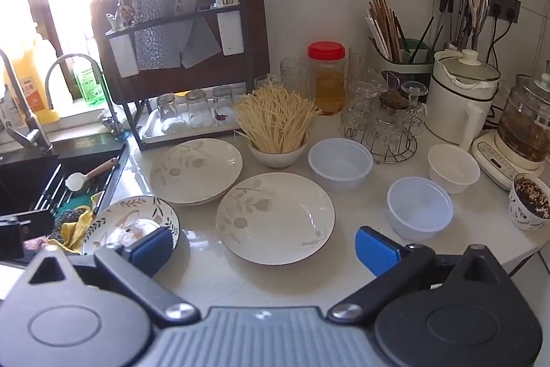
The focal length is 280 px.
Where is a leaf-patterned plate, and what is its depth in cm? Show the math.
Location: (274, 219)
Edge pixels: (216, 218), (334, 218)
Span in pixels = 334 - 216 = 118 px
True span: about 18.2 cm
Distance from the camera = focal length * true span / span in pixels = 280 * 18.2 / 118 = 43.2 cm
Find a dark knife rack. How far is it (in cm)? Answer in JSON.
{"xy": [220, 70], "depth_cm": 58.6}
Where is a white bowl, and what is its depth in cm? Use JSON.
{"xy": [420, 208], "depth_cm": 44.3}
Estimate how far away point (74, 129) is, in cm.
75.4
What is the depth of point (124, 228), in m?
0.451
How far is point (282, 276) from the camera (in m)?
0.377
